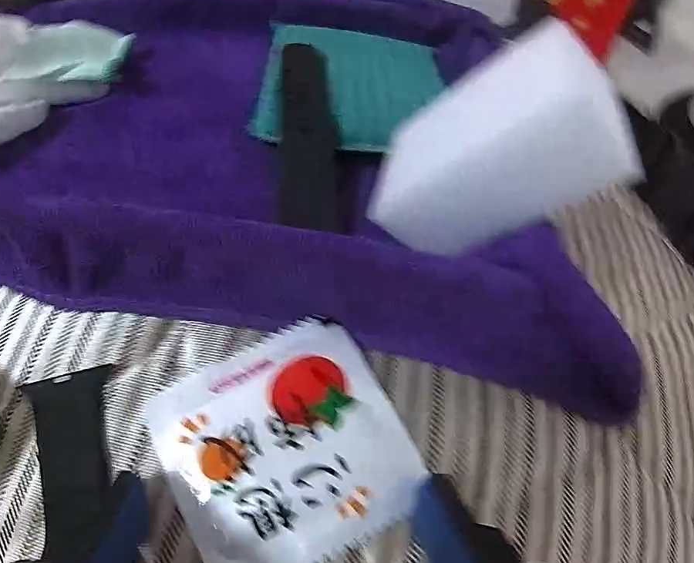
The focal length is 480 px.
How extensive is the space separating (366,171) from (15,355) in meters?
0.14

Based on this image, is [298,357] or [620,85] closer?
[298,357]

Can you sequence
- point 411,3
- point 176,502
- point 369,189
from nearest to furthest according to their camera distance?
point 176,502 < point 369,189 < point 411,3

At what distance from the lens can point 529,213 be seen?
128 mm

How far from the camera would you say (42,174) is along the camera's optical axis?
17.3 cm

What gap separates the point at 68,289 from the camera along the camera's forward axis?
13.4cm

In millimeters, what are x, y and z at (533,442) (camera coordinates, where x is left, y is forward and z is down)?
(-59, 132, 47)

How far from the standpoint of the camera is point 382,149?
0.18m

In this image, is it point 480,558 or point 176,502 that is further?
point 176,502

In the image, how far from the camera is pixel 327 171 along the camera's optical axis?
16.7 centimetres

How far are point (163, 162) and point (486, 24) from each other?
7.55 inches

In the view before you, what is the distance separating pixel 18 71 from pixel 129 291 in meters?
0.16

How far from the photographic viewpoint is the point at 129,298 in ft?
0.45

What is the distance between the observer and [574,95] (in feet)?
0.34

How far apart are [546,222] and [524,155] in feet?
0.09

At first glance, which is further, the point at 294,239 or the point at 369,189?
the point at 369,189

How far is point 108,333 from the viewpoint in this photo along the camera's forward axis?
0.443 feet

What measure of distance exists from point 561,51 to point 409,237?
0.250 feet

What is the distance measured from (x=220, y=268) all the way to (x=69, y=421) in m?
0.06

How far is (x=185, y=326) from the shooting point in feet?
0.46

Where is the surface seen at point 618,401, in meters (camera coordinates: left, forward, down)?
(-0.091, 0.134, 0.035)

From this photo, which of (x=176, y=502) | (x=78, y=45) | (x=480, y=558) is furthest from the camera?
(x=78, y=45)

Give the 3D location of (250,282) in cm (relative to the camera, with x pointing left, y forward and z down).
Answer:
(2.7, 13.0, 0.0)
